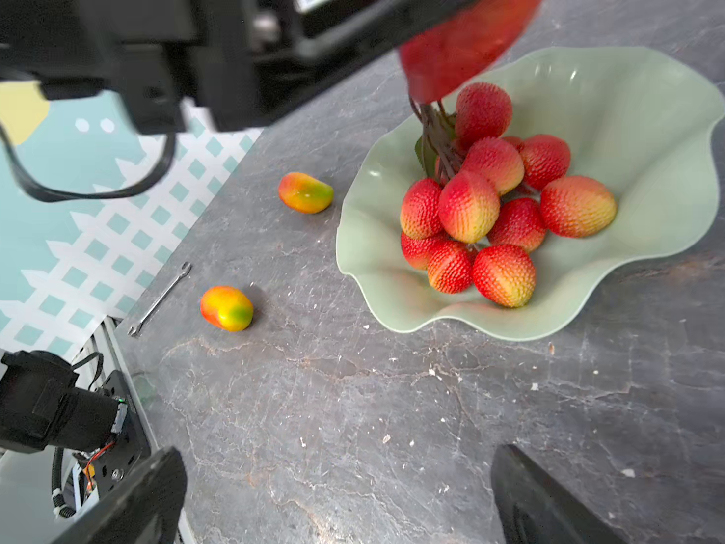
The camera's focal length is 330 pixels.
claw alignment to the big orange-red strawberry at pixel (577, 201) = 5.7 inches to the right, 1.6 inches up
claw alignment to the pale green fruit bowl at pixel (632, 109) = 7.2 inches to the right, 3.3 inches up
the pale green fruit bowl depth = 7.9 inches
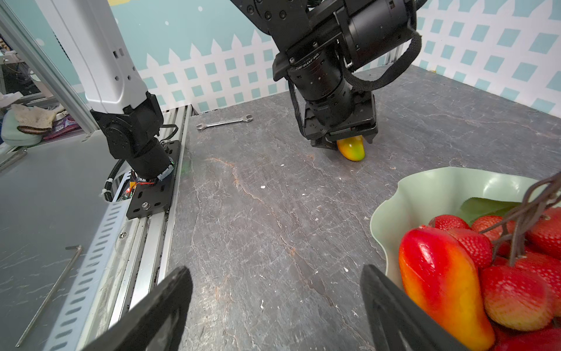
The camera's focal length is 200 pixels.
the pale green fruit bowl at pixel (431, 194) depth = 9.2 inches
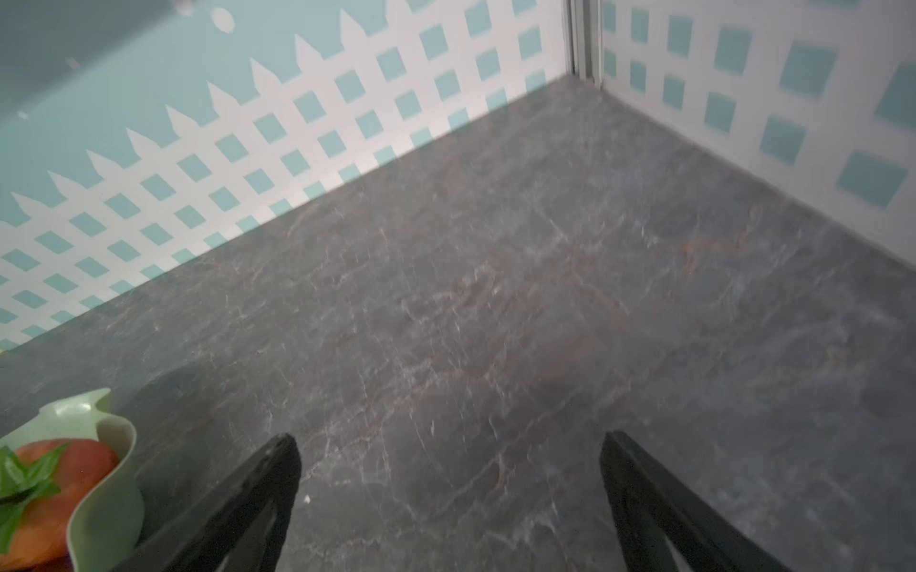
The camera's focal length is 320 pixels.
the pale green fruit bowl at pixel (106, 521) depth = 6.8 inches
